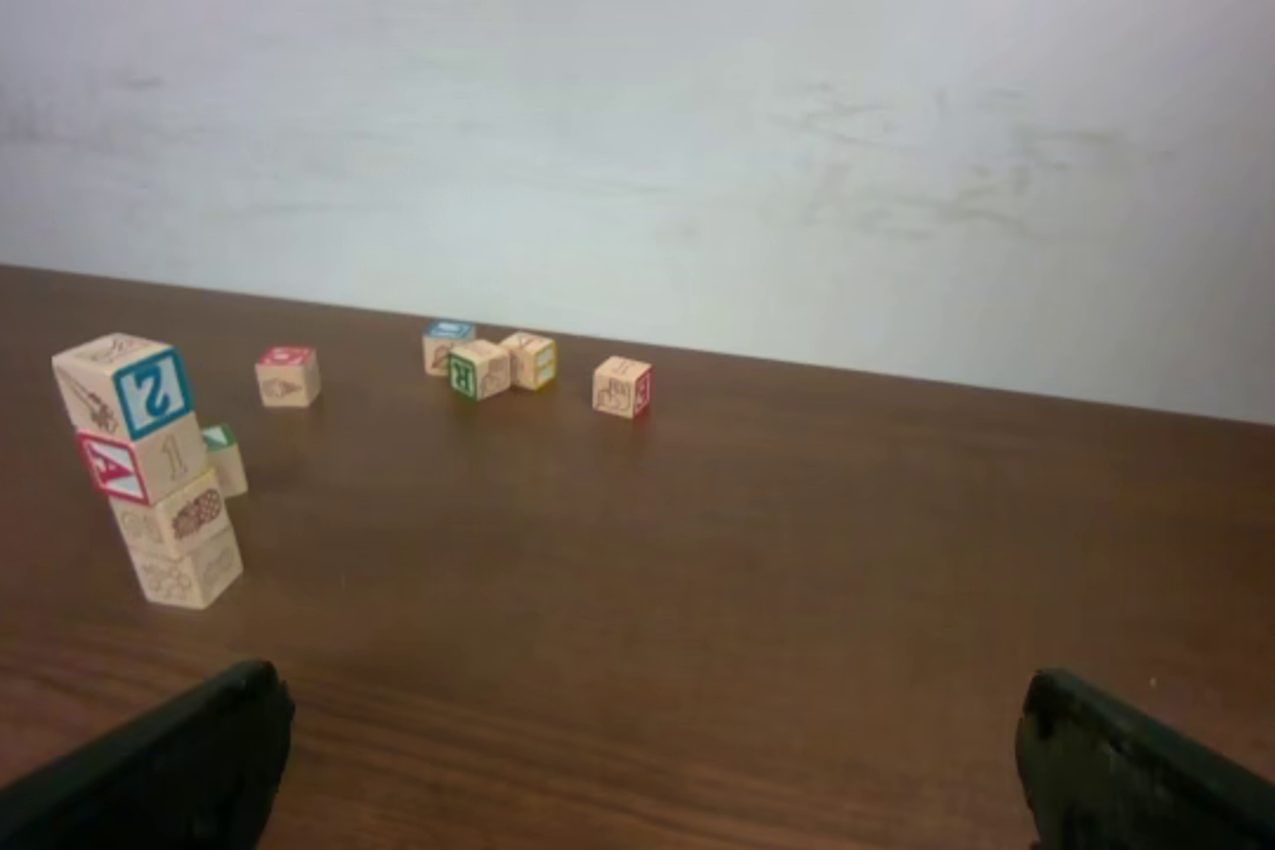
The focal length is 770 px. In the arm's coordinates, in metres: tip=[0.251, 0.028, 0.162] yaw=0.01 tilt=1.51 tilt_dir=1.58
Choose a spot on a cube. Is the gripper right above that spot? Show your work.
Cube: pixel (123, 386)
Where the gripper would land: below the image
Gap right in the image: about -0.195 m
Gap up in the image: about 0.188 m
Image right, in the arm's axes = (cos(yaw), sin(yaw)) = (cos(0.01), sin(0.01)) = (1.000, 0.010)
Image up, in the arm's axes = (-sin(yaw), cos(yaw)) = (-0.010, 1.000)
Move = gap right * image right + gap up * image up = -0.195 * (1.000, 0.010) + 0.188 * (-0.010, 1.000) = (-0.197, 0.186) m
New position = tip + move = (0.251, 0.028) + (-0.197, 0.186) = (0.054, 0.214) m
Length of the move = sqrt((-0.197)^2 + 0.186^2) = 0.271 m
Lined up (within 0.02 m)? 0.271 >= 0.02, so no
